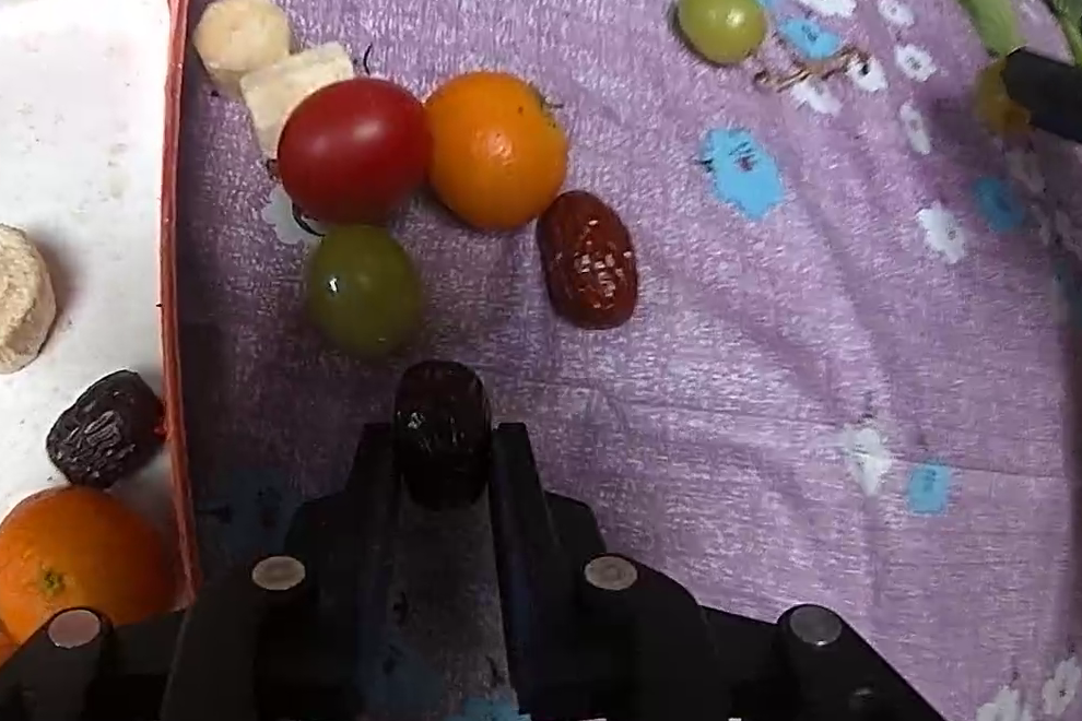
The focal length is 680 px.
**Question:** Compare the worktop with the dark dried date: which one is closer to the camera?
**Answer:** The dark dried date.

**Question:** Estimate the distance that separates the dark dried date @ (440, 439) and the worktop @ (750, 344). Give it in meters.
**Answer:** About 0.089 m.

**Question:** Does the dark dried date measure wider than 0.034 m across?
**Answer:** No.

